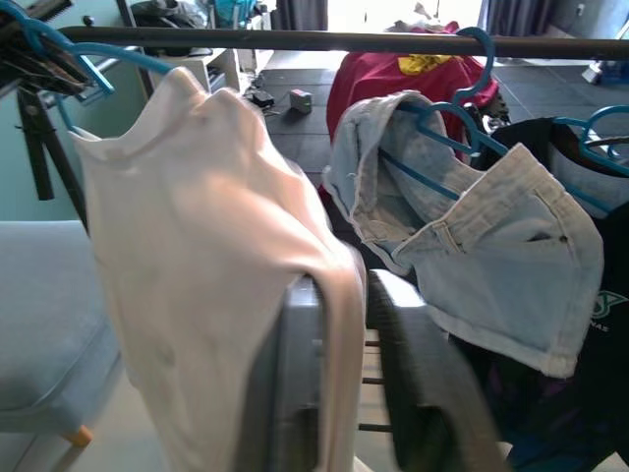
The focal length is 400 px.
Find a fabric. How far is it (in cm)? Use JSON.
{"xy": [503, 251], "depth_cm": 33.8}
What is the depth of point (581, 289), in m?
0.302
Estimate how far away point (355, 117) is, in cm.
43.4
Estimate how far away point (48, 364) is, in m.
0.748
